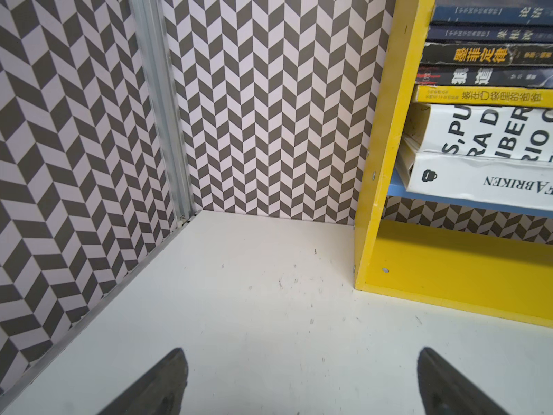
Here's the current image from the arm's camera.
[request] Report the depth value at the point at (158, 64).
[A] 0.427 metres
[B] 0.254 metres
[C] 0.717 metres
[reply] [A] 0.427 metres
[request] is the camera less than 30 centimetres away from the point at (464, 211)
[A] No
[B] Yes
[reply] [A] No
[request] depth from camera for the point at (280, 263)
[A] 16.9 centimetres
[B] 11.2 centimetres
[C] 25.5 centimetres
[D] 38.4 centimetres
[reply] [D] 38.4 centimetres
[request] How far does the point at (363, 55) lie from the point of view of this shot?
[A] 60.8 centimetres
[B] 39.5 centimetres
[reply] [B] 39.5 centimetres
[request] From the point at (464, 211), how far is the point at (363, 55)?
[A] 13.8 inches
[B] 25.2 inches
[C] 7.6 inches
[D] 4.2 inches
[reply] [A] 13.8 inches
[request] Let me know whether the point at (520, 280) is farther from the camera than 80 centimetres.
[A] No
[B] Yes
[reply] [A] No
